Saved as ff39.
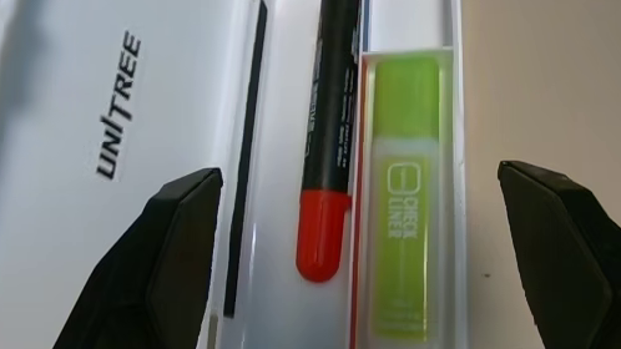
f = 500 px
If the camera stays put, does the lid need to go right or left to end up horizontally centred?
left

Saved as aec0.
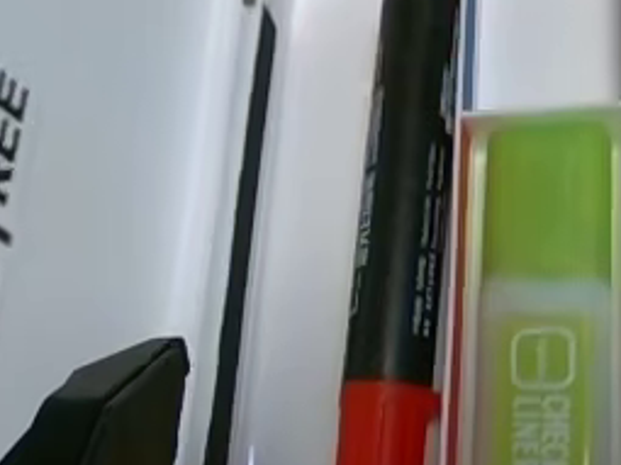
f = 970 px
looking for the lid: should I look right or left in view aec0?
right

